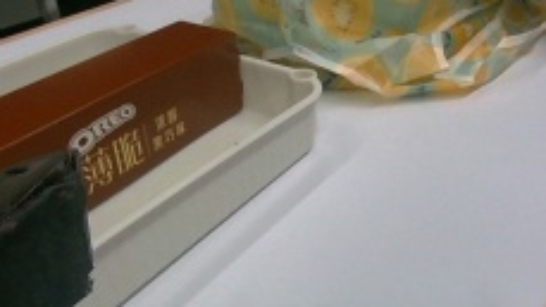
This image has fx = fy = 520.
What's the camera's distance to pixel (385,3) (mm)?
Approximately 352 mm.

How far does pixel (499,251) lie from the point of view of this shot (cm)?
Approximately 23.0 cm.

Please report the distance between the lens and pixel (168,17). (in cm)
Approximately 53.8 cm.

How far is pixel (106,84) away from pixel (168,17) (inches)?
Approximately 11.4 in.

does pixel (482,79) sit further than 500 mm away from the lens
Nope.

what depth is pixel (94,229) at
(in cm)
Approximately 26.1 cm.

